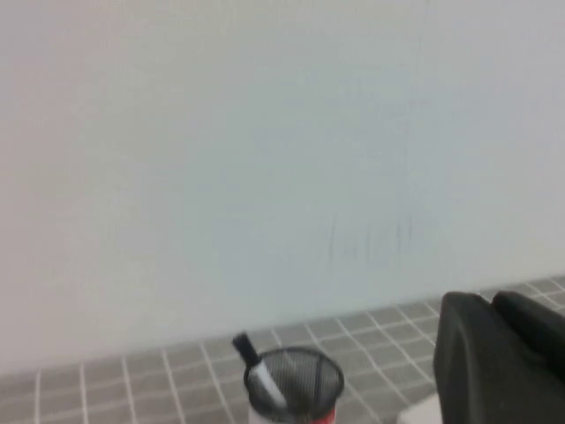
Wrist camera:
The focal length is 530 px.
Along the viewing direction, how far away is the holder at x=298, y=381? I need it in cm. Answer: approximately 50.8 cm
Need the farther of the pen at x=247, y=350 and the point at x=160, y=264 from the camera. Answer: the point at x=160, y=264
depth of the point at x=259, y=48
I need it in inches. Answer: approximately 22.6 in
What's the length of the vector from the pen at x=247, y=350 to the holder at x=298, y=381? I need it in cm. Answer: approximately 5.9 cm
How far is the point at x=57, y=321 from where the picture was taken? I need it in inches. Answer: approximately 24.9 in
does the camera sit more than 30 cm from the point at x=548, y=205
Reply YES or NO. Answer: YES
